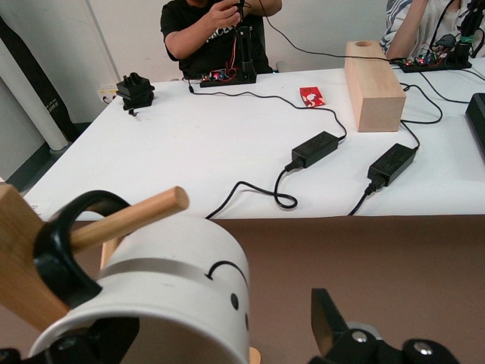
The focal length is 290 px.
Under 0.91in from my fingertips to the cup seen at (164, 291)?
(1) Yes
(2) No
(2)
